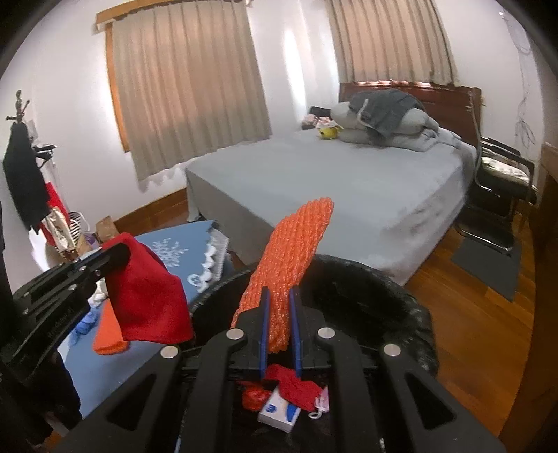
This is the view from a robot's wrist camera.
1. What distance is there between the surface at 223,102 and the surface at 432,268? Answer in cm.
Approximately 242.7 cm.
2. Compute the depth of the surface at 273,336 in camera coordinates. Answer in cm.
11.4 cm or so.
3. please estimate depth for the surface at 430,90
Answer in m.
The depth is 1.339 m.
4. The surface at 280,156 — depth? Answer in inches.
Somewhere near 49.8 in.
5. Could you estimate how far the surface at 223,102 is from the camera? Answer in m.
1.974 m from the camera.
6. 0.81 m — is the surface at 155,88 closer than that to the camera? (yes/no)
No.
